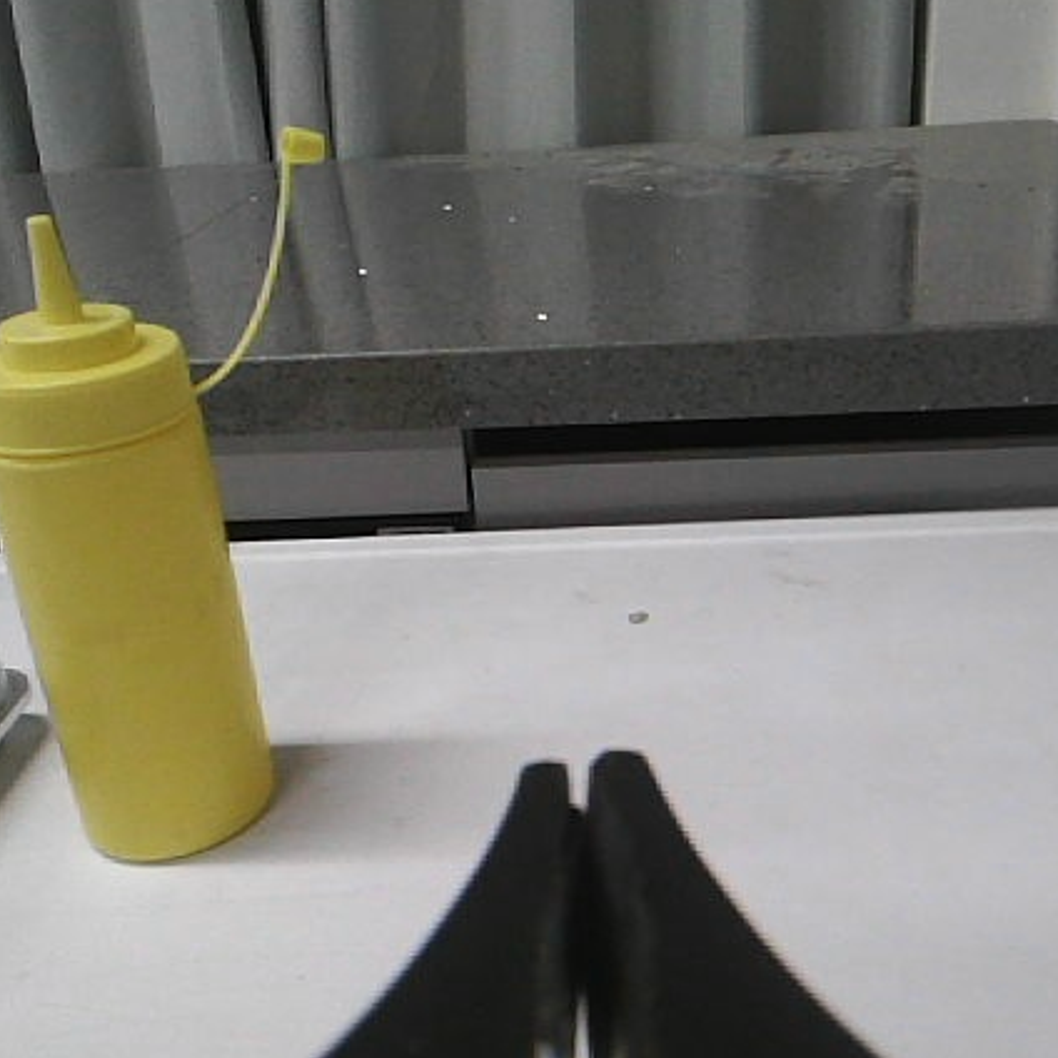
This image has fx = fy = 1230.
- the bottle at (93, 457) length estimate: 19.9 centimetres
